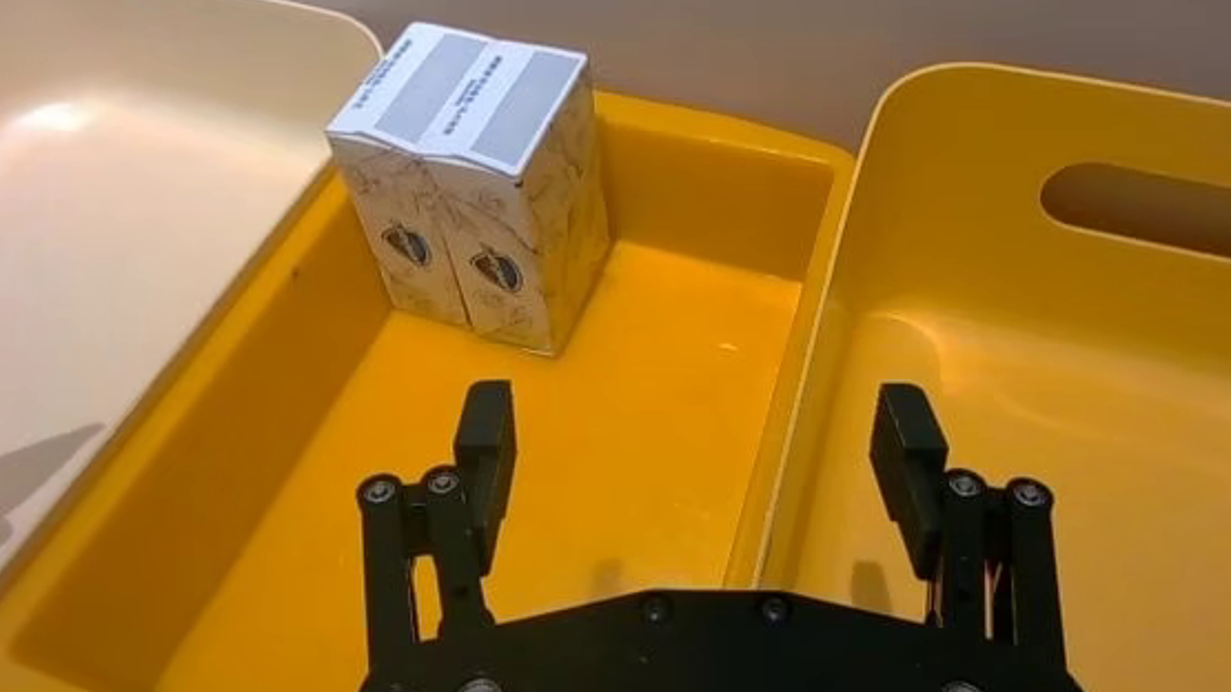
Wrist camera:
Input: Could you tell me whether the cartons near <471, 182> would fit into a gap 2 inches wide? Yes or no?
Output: No
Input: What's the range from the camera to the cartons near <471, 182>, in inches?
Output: Around 10.6 inches
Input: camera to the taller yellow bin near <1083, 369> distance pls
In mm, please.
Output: Around 323 millimetres
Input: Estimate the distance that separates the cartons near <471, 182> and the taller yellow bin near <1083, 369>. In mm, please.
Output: Around 233 millimetres
